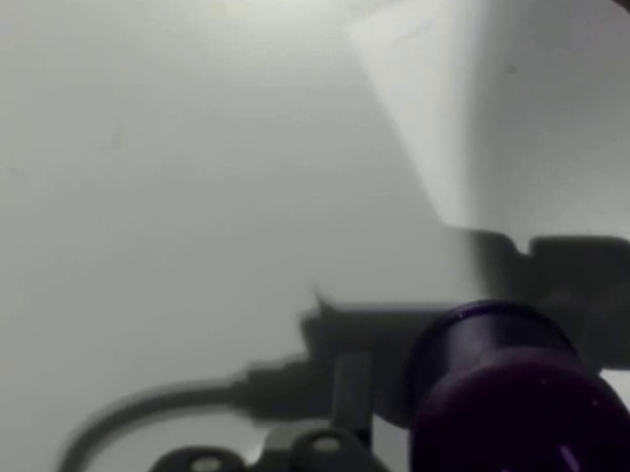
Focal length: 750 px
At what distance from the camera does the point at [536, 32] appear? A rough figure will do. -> 18 cm
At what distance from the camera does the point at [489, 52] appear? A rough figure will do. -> 18 cm
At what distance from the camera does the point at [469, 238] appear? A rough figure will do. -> 19 cm
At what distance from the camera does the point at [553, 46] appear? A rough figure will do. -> 18 cm
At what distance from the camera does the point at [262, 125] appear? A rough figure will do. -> 19 cm
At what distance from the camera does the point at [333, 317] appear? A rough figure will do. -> 19 cm
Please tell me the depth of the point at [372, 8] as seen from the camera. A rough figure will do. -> 18 cm
